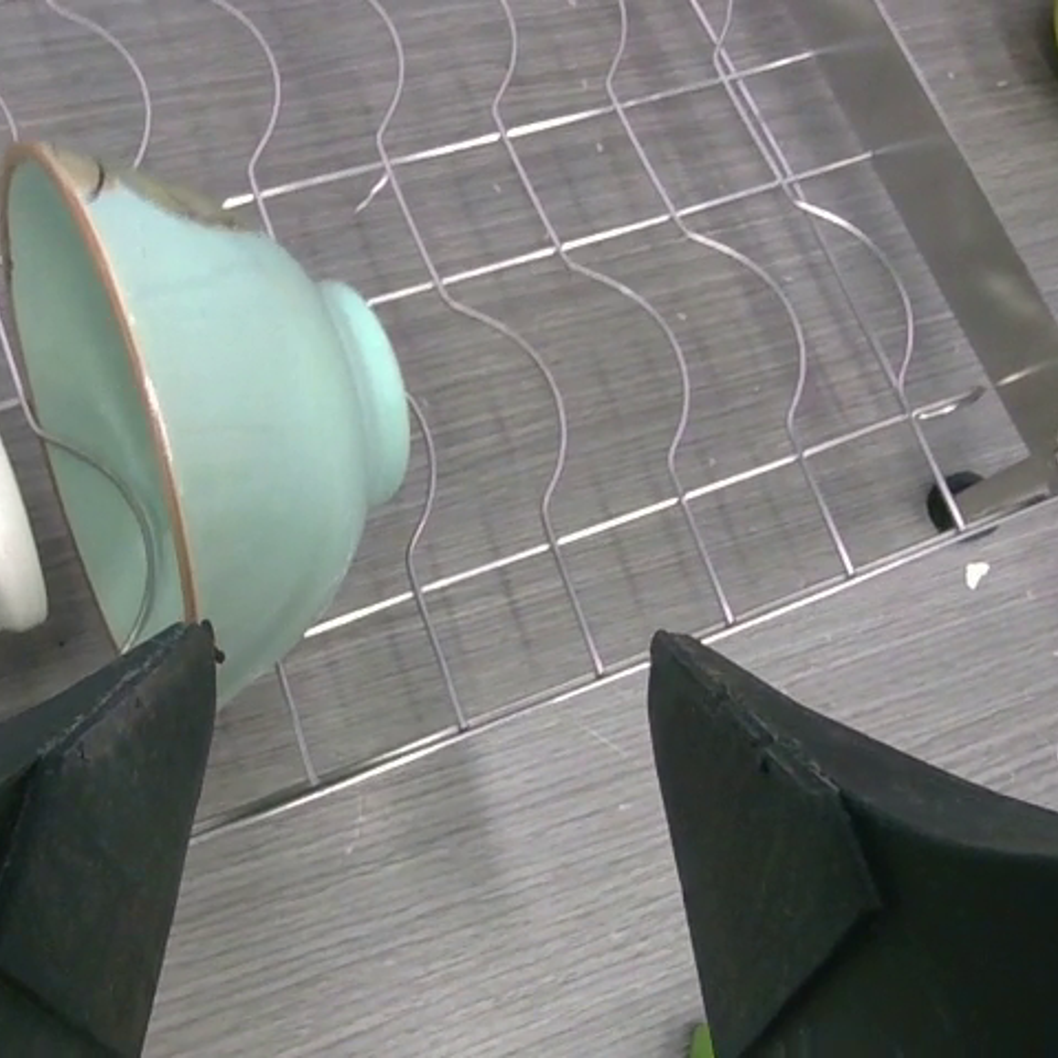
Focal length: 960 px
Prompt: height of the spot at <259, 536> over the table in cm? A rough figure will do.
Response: 13

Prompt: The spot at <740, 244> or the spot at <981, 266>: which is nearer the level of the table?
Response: spot at <740, 244>

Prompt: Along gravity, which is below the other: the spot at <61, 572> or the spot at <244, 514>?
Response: spot at <61, 572>

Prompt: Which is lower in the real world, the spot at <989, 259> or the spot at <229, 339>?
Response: spot at <989, 259>

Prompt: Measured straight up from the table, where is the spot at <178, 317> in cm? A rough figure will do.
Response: 14

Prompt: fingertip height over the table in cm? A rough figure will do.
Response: 14

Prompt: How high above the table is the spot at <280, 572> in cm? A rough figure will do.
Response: 12

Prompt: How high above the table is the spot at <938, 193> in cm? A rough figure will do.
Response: 6

